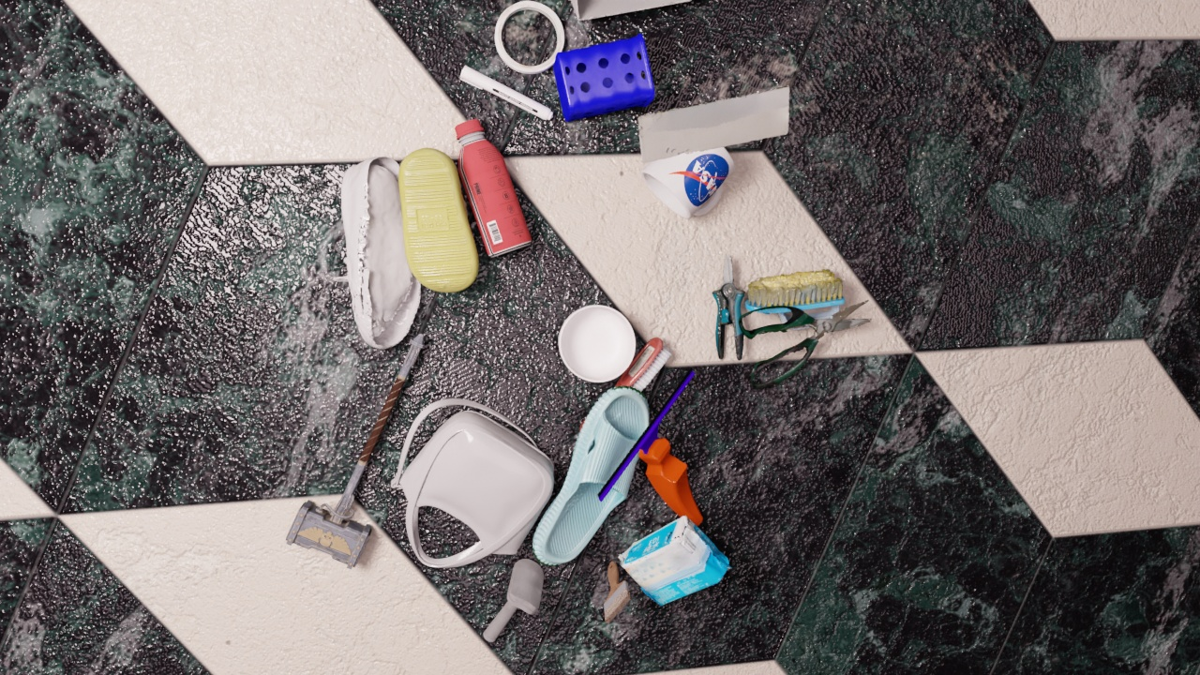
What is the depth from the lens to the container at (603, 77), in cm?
113.3
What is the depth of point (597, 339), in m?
1.149
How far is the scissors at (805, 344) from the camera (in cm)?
121.1
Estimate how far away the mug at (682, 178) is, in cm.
116.4
